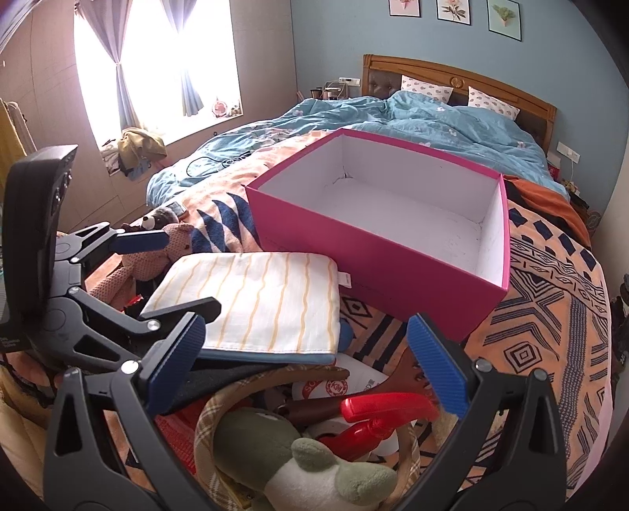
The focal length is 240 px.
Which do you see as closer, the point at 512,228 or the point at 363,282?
the point at 363,282

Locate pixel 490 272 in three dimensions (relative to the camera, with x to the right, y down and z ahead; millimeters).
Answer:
(203, 28, 206)

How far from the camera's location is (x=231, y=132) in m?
1.11

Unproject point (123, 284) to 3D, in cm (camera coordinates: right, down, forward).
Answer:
(-25.9, 5.5, 27.2)

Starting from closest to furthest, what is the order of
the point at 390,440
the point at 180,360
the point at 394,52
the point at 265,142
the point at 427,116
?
the point at 180,360 < the point at 390,440 < the point at 265,142 < the point at 427,116 < the point at 394,52

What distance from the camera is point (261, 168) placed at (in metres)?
0.52

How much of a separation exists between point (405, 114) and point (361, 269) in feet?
4.89

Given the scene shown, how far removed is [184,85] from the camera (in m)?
1.76

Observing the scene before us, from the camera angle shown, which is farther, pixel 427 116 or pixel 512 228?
pixel 427 116

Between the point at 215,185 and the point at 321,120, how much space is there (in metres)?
0.87

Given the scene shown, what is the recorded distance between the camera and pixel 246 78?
1988mm

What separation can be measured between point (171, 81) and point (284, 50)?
1302 millimetres

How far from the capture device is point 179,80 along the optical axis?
67.03 inches

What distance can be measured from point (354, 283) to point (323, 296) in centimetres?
7.4

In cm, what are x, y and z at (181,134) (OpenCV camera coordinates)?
(-117.6, -106.2, 190.9)

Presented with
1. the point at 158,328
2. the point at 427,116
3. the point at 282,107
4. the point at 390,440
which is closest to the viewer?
the point at 158,328

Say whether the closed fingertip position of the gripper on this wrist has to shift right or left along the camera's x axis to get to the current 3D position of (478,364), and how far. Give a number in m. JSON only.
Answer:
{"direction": "right", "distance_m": 0.061}

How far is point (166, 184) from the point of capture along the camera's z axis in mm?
870

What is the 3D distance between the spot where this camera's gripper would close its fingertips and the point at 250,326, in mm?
67

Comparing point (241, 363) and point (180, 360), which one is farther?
point (241, 363)

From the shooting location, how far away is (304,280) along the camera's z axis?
0.716 feet

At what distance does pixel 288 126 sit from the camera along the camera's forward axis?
44.39 inches

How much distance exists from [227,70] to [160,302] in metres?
2.56

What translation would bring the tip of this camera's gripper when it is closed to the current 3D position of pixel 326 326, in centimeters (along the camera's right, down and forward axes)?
(1.5, 2.1, 3.7)

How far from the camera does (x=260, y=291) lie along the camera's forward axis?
21.4 centimetres

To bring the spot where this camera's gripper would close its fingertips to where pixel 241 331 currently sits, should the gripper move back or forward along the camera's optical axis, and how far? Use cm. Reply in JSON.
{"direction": "forward", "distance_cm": 4.2}

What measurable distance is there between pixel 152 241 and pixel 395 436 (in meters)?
0.27
